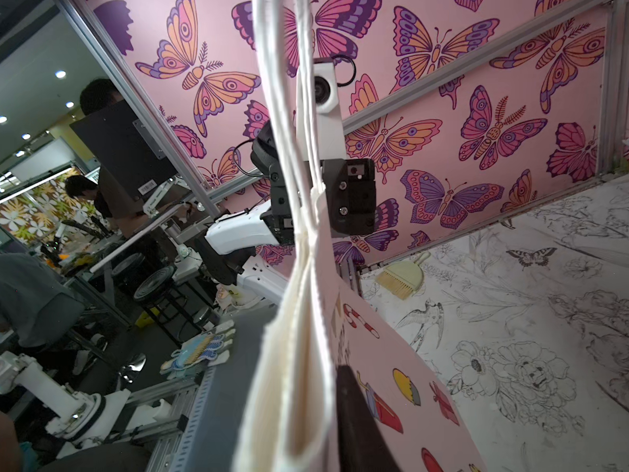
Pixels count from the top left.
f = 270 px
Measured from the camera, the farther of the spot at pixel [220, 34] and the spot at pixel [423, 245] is the spot at pixel [423, 245].
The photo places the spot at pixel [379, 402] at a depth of 13.6 cm.
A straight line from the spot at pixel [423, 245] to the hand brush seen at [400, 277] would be 16.5 cm long.
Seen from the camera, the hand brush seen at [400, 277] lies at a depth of 73.7 cm.
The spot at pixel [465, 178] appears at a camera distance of 73.8 cm.
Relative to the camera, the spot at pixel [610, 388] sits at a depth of 39.7 cm.
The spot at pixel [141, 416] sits 79.1 cm from the camera.
